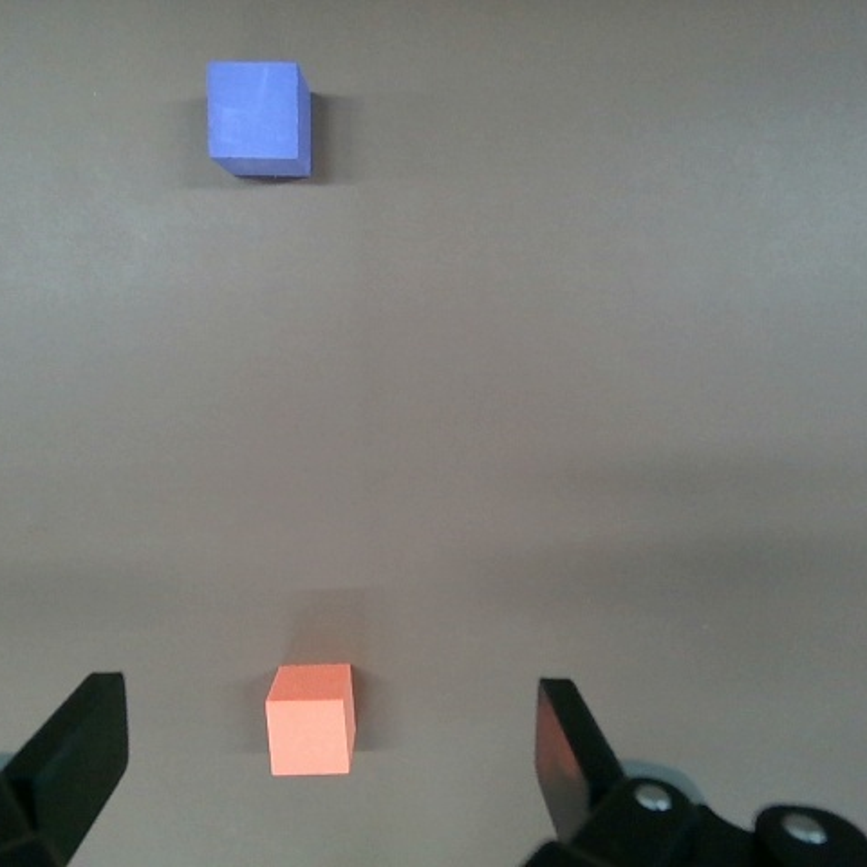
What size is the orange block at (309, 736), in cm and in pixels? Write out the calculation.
Actual span ≈ 8.3 cm
Endpoints: (309, 665), (309, 775)
Apparent span = 775 - 665 = 110 px
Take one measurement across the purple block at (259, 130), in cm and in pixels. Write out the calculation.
Actual span ≈ 7.4 cm
Endpoints: (259, 62), (259, 177)
Apparent span = 177 - 62 = 115 px
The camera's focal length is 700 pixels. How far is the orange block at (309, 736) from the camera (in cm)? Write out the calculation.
Distance = focal length * actual span / apparent span = 700 * 8.3 / 110 = 52.8 cm
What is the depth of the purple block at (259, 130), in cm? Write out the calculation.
Distance = focal length * actual span / apparent span = 700 * 7.4 / 115 = 45.0 cm
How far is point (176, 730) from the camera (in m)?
0.598
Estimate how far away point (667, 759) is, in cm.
58.8
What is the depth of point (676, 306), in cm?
52.3
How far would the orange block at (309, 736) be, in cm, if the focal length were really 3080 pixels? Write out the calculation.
Distance = focal length * actual span / apparent span = 3080 * 8.3 / 110 = 232.4 cm
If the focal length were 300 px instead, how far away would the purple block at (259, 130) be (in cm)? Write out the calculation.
Distance = focal length * actual span / apparent span = 300 * 7.4 / 115 = 19.3 cm
